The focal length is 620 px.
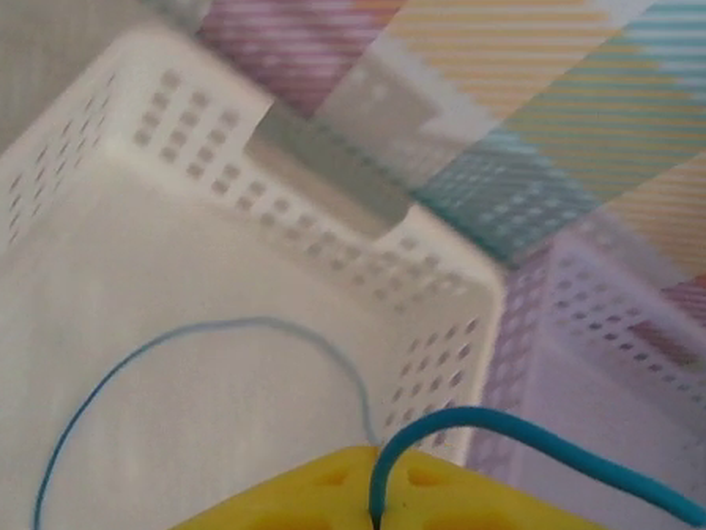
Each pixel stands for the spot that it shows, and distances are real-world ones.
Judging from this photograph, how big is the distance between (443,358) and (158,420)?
137mm

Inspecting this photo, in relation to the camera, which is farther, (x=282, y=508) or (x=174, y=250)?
(x=174, y=250)

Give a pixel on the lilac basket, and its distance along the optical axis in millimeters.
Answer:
(616, 339), 404 millimeters

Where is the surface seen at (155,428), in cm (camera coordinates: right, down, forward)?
(-8.8, 7.2, 28.0)

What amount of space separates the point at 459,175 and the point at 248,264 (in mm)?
159

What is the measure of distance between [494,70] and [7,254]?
25.6 cm

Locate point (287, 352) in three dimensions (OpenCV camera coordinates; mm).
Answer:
(-33, 45, 323)

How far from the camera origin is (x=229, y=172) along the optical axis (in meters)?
0.303

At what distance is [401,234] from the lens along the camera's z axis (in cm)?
30.1

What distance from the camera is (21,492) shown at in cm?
24.7

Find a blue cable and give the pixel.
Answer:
(549, 445)

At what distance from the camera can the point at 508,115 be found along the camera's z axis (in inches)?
14.01

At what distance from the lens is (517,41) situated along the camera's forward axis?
1.041 ft

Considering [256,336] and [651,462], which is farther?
[651,462]

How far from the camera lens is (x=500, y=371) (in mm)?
322

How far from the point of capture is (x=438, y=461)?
0.084m

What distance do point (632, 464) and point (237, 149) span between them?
342 mm

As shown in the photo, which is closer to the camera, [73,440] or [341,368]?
[73,440]

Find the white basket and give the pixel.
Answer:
(194, 119)

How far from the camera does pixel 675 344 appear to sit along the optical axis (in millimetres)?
389
